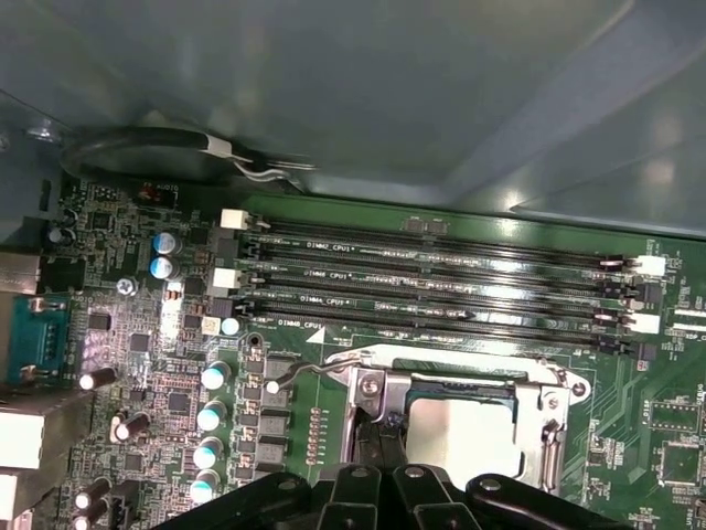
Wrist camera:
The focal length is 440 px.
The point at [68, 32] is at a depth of 2.8 inches.
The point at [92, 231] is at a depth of 6.5 inches.
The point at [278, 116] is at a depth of 4.0 inches.
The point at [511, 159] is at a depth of 4.2 inches.
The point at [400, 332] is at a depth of 6.6 inches.
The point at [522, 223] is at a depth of 6.7 inches.
